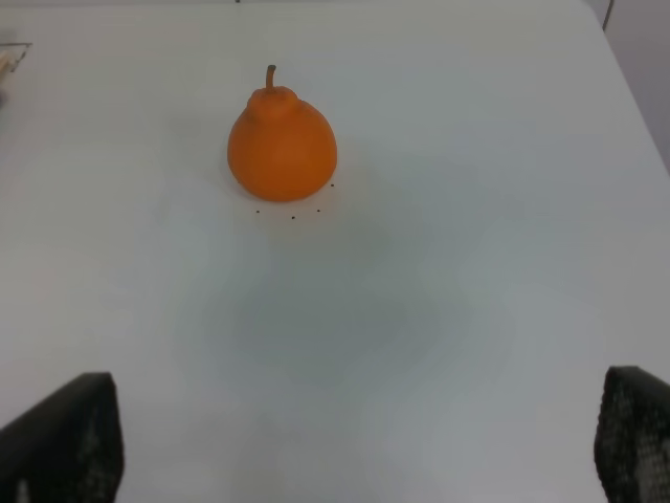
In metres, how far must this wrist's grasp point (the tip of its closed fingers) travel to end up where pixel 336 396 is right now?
0.281

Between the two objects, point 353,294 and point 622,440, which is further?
point 353,294

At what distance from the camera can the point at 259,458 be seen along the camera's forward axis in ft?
1.221

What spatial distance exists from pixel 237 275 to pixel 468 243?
6.81 inches

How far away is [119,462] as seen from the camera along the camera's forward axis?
0.120 m

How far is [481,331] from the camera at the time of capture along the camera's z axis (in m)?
0.421

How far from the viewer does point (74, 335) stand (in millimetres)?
433

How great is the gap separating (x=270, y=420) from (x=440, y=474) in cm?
10.5

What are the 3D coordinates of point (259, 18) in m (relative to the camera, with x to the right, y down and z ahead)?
(-0.079, -0.256, 0.685)

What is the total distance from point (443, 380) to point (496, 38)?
39.5 centimetres

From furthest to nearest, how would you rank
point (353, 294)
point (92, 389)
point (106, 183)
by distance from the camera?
point (106, 183) → point (353, 294) → point (92, 389)

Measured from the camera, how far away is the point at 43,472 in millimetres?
92

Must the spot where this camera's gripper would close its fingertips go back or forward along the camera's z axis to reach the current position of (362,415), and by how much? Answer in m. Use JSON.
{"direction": "forward", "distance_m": 0.267}

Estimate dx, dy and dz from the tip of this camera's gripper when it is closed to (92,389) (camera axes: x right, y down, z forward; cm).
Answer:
(-4.5, -0.8, -1.2)

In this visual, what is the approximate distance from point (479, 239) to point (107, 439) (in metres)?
0.392

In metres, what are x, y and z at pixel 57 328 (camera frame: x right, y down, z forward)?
(-0.190, 0.050, 0.438)

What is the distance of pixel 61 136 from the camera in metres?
0.570

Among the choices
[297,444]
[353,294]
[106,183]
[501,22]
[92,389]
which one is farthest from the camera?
[501,22]

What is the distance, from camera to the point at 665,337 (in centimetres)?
41.2

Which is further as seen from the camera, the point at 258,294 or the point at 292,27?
the point at 292,27

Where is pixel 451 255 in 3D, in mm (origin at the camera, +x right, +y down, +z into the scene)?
(88, 0, 464)

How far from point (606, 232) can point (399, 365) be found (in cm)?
19.3

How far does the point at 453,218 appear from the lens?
48.7cm

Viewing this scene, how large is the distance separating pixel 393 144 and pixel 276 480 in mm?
302

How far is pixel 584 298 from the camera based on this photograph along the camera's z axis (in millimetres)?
435

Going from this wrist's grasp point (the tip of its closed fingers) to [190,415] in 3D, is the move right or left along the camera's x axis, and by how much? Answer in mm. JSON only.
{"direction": "left", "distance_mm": 93}

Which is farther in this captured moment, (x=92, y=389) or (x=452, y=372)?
(x=452, y=372)
